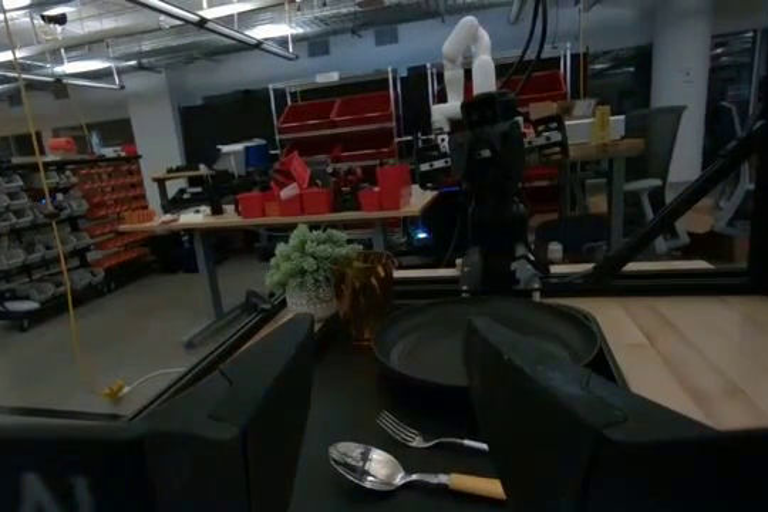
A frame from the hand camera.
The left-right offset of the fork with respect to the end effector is 3cm to the right.
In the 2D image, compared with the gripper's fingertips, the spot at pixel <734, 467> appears lower.
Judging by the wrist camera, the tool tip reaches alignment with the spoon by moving down.
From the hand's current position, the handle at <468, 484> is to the right.
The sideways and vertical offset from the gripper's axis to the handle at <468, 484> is 7cm to the right and 22cm down.
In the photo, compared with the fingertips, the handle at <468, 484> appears lower.
